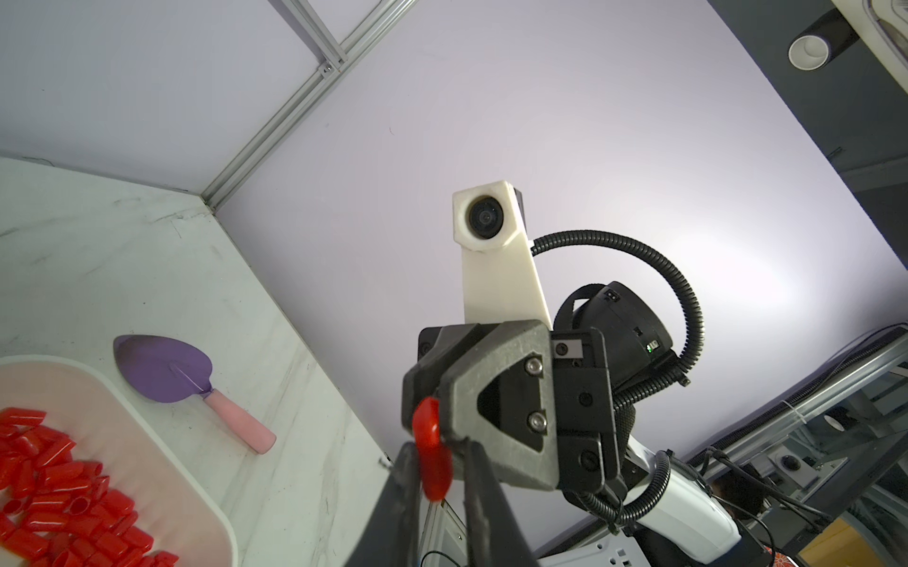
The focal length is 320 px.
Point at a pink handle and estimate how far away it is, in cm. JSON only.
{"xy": [241, 422], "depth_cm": 40.1}
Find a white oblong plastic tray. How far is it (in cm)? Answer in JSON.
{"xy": [105, 430], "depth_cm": 27.7}
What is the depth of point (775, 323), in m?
0.581
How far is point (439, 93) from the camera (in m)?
0.625
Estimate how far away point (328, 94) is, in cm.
65.3
